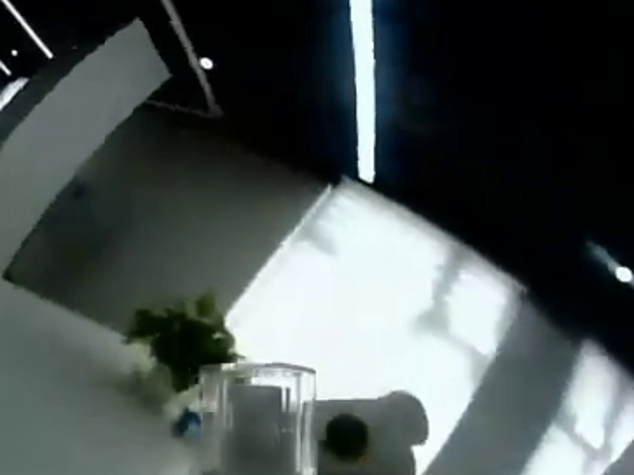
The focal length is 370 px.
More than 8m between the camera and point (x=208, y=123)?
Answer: No.
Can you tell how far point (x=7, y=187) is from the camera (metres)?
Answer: 1.87m.
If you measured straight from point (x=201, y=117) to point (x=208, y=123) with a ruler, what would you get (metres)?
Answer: 0.12m.
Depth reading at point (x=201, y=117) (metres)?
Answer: 3.41m.
